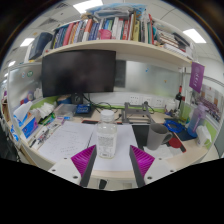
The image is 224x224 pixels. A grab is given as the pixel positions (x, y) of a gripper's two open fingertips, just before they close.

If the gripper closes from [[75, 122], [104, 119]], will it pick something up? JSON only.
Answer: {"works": false, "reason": "finger_hits_object"}

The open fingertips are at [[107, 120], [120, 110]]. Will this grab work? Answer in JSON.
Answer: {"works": false, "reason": "finger_hits_object"}

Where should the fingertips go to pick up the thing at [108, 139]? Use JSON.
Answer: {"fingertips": [[92, 125], [121, 120]]}

